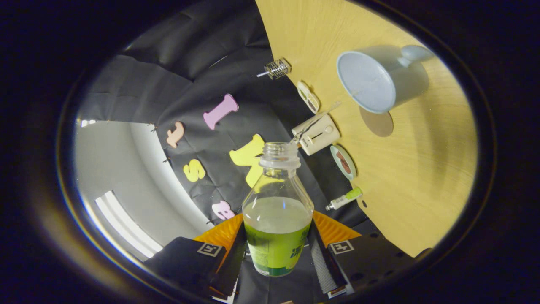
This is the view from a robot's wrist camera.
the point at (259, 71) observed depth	69.2cm.
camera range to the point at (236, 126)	80.6cm.
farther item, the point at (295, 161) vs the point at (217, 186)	The point at (217, 186).
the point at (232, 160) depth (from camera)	85.4cm.
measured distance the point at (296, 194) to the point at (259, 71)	87.4cm.
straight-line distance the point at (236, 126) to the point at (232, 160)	25.5cm.
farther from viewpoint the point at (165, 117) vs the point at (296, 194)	The point at (165, 117).
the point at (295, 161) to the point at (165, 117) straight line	137.1cm.
